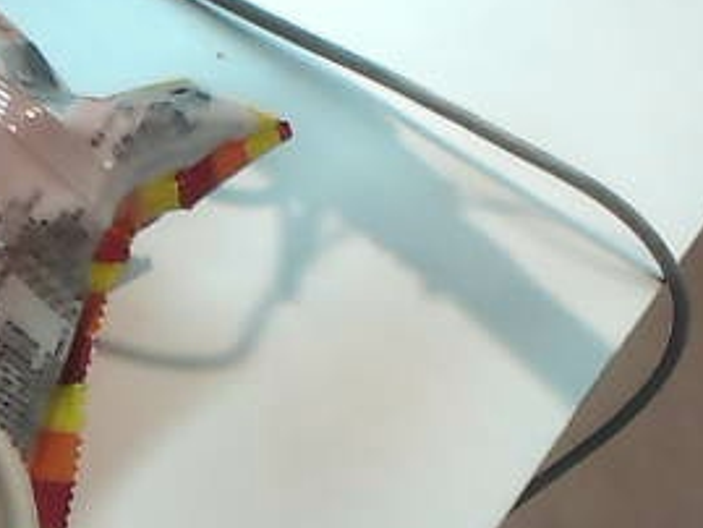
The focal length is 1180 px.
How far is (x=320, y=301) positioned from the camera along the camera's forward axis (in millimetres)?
383

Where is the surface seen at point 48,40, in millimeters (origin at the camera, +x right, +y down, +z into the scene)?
(-100, -74, 390)

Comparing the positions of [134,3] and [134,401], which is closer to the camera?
[134,401]

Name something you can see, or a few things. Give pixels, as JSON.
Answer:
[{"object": "grey cable", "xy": [510, 132]}]

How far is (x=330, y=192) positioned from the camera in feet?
1.371

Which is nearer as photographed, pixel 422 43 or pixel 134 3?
pixel 134 3

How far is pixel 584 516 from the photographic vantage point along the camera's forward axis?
1491 mm

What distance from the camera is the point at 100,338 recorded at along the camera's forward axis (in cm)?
33.1

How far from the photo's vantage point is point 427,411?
379 millimetres

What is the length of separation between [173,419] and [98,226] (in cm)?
8.5

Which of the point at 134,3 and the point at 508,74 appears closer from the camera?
the point at 134,3

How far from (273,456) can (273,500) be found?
14 millimetres

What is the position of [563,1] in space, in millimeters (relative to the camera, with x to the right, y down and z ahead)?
(104, -130, 589)

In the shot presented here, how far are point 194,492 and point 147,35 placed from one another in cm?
17.6

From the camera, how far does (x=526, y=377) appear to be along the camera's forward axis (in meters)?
0.413

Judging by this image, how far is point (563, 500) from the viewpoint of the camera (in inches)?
58.55

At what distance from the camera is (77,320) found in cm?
26.6

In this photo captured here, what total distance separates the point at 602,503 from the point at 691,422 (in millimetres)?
256
